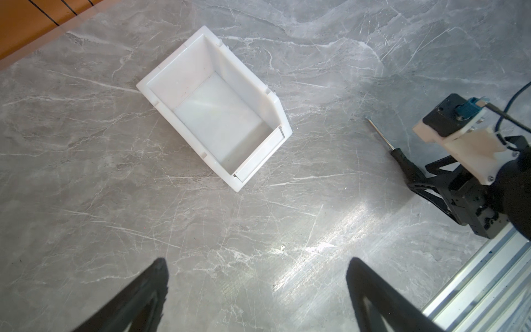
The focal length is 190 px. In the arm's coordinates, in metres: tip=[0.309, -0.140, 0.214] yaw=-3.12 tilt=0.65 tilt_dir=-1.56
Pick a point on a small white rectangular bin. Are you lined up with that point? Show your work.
Small white rectangular bin: pixel (218, 105)
Spot straight below the gripper: (256, 221)
Gap right in the picture ≈ -0.065 m
Gap up in the picture ≈ 0.180 m
Picture right, in the arm's axes = (cos(yaw), sin(yaw)) = (cos(-3.12), sin(-3.12)) = (-1.000, -0.022)
Picture up, in the arm's axes = (-sin(yaw), cos(yaw)) = (0.022, -1.000)
Move = gap right · picture right + gap up · picture up = -0.065 · (-1.000, -0.022) + 0.180 · (0.022, -1.000) = (0.069, -0.179) m
Goal = tip + move = (0.309, -0.140) + (0.069, -0.179) = (0.378, -0.319) m
Distance to move = √(0.069² + (-0.179)²) = 0.192 m
Lined up (within 0.02 m)? 0.192 ≥ 0.02, so no
